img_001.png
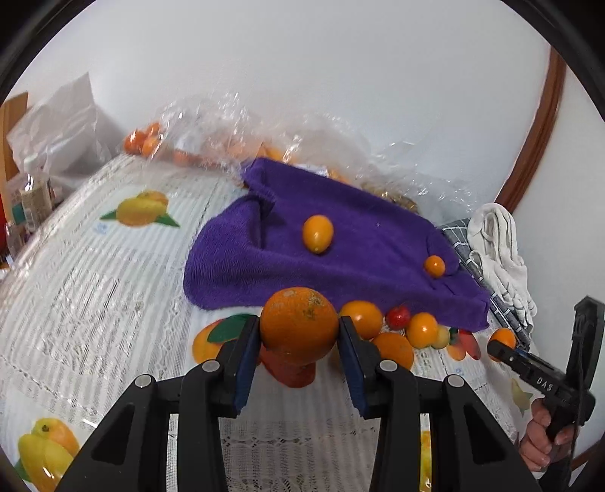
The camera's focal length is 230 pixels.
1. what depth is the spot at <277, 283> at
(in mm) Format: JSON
{"value_mm": 164}
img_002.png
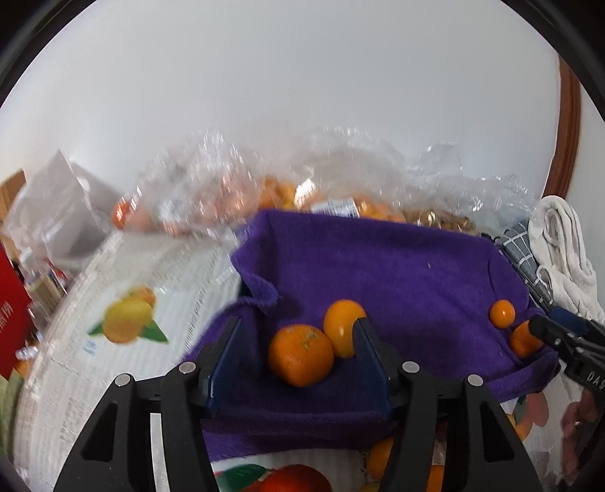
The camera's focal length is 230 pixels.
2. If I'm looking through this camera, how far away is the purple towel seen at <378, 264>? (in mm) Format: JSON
{"value_mm": 241}
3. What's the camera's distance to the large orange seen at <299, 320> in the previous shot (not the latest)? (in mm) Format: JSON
{"value_mm": 98}
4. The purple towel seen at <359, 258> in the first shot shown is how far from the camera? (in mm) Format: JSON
{"value_mm": 257}
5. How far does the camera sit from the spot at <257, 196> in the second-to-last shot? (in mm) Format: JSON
{"value_mm": 198}
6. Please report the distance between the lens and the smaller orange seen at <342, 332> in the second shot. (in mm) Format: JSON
{"value_mm": 145}
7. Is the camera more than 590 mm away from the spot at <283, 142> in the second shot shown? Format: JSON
{"value": false}
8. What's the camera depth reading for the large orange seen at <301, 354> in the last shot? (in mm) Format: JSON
{"value_mm": 127}
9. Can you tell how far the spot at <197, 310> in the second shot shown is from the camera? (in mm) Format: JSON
{"value_mm": 181}
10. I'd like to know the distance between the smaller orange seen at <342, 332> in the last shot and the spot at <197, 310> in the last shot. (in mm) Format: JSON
{"value_mm": 119}
